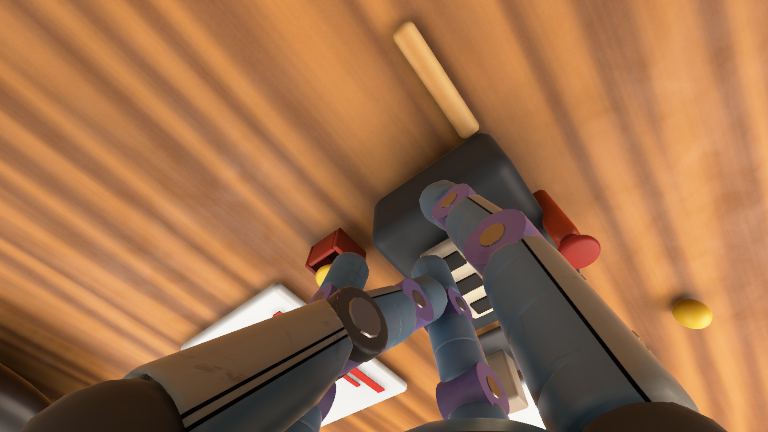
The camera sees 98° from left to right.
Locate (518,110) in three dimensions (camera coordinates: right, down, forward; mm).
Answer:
(89, -70, 220)

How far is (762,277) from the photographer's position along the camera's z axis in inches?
11.50

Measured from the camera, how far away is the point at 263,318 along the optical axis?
31.4 centimetres

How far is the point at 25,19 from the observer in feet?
0.648

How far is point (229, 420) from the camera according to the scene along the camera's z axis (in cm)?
5.4

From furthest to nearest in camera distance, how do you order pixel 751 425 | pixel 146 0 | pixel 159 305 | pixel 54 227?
pixel 751 425 → pixel 159 305 → pixel 54 227 → pixel 146 0

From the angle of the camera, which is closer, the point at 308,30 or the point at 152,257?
the point at 308,30

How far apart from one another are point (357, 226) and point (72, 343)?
347 mm

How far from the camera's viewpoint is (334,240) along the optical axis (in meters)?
0.258

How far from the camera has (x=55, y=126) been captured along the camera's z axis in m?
0.231

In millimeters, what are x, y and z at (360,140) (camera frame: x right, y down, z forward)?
(-16, -53, 233)

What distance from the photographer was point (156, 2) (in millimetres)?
192

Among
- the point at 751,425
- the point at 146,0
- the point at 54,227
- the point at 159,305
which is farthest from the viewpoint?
the point at 751,425

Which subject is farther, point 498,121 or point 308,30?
point 498,121

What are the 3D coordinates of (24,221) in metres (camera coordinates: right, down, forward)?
(-0.295, 0.005, 0.274)

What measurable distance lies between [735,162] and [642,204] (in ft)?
0.203

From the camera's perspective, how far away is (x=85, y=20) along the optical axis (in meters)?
0.197

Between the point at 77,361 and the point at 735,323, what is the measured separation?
687mm

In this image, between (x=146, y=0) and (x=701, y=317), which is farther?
(x=701, y=317)

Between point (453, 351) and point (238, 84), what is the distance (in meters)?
0.202

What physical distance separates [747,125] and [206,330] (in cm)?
46.5

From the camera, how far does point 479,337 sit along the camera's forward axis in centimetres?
33.4

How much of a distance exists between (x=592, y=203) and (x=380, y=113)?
0.576 ft
